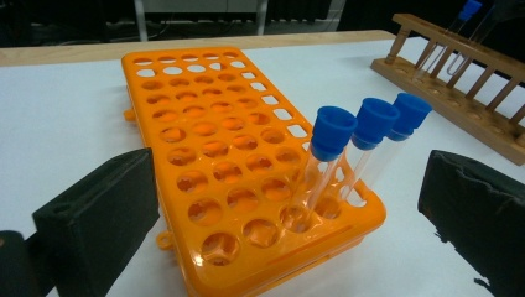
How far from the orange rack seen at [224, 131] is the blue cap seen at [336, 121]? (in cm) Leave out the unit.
10.7
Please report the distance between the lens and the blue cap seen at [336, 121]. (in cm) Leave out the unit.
10.8
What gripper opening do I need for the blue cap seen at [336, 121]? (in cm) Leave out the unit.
1.5
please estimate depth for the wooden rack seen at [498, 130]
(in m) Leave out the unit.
0.332
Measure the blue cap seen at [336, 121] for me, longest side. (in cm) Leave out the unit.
2.3
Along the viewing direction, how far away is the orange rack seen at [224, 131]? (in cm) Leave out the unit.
19.9
